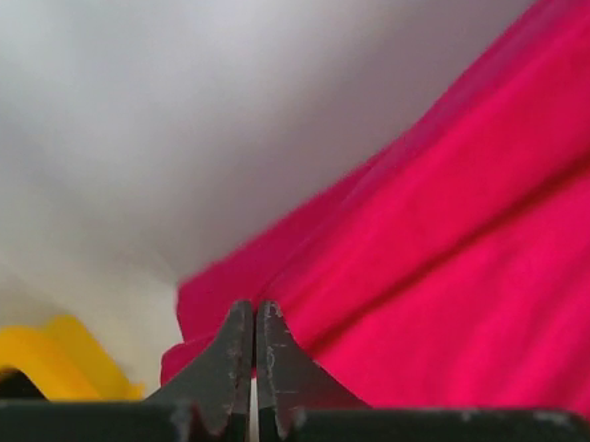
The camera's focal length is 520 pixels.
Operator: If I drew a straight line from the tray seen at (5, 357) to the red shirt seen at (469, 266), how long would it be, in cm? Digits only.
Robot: 19.8
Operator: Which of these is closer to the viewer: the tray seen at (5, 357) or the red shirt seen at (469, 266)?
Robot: tray
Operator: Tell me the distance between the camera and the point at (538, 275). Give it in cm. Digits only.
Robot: 24.1
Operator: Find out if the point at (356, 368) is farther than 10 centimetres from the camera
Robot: Yes.
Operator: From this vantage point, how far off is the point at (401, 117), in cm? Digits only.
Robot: 23.4
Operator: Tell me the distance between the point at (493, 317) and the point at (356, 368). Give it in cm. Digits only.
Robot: 6.8
